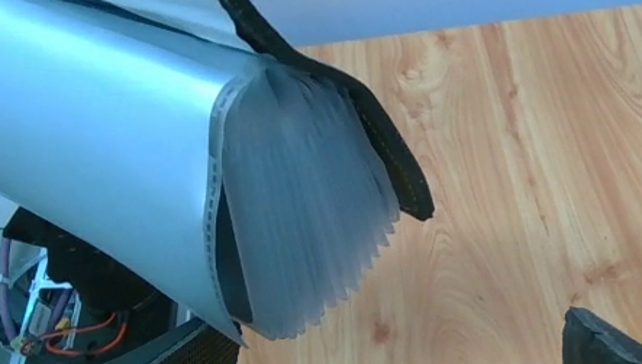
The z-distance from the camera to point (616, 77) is 0.560 meters.
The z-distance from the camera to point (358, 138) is 0.118 meters.
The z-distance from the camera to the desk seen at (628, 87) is 0.548 meters.
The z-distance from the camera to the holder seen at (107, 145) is 0.113 meters.
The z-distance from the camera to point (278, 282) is 0.114 meters.
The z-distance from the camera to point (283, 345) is 0.442 meters.
